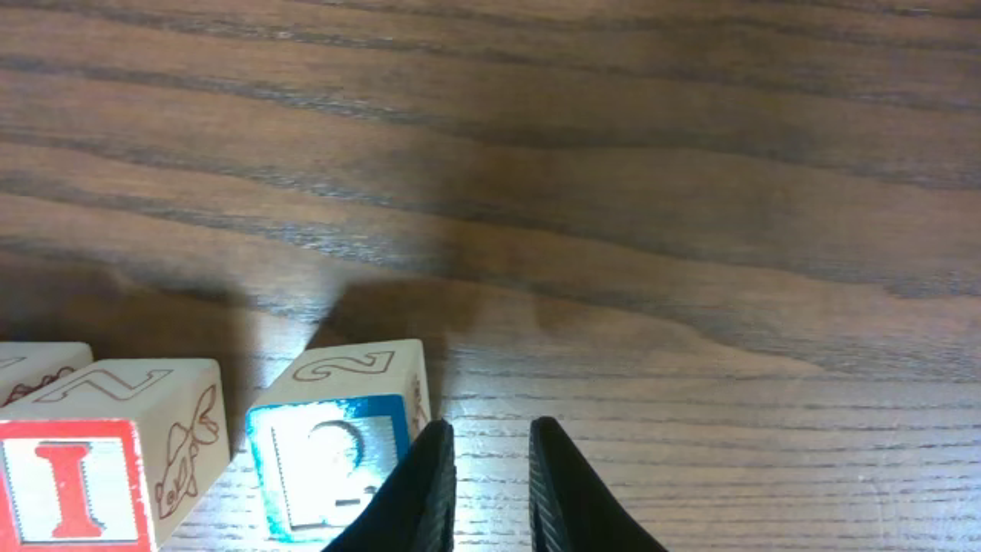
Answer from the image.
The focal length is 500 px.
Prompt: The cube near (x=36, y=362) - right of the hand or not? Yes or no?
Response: no

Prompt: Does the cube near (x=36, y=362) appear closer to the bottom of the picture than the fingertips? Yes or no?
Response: no

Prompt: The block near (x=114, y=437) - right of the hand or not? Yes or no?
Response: no

